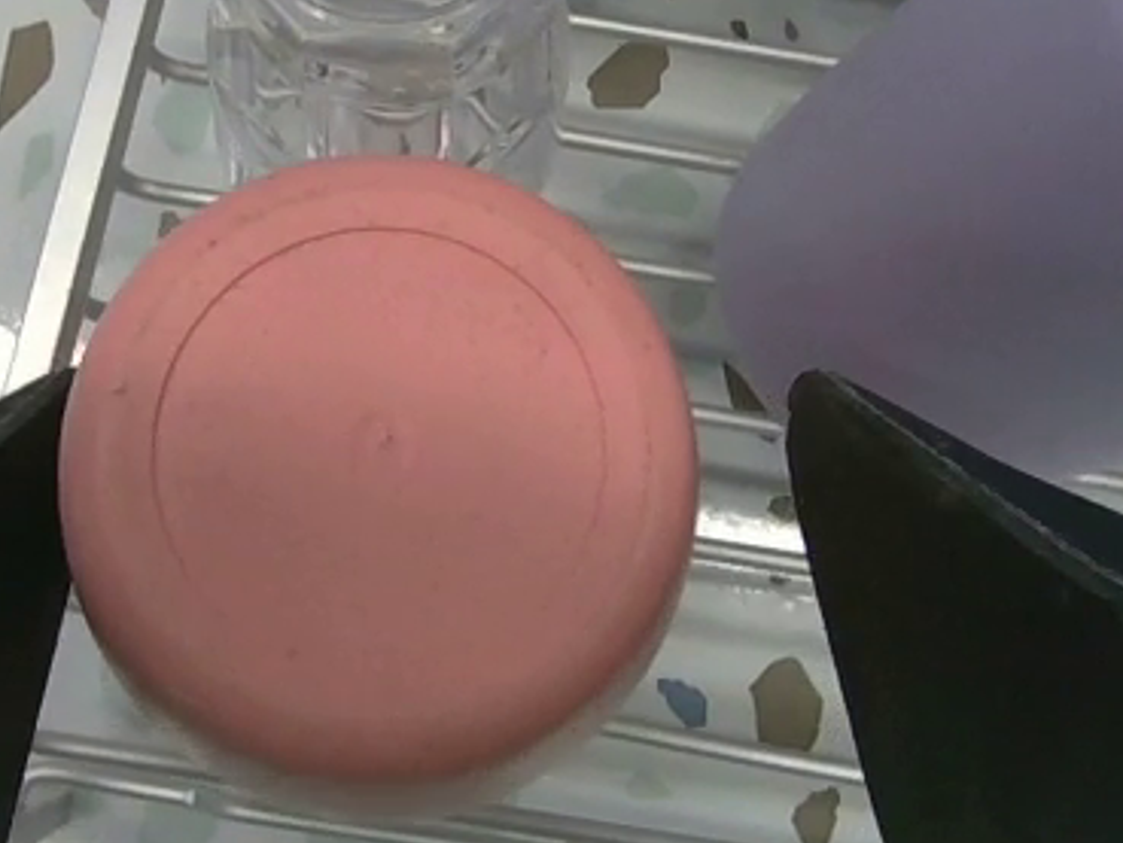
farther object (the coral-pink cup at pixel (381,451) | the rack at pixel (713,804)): rack
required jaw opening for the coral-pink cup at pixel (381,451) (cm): 5
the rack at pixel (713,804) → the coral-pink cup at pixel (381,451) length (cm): 17
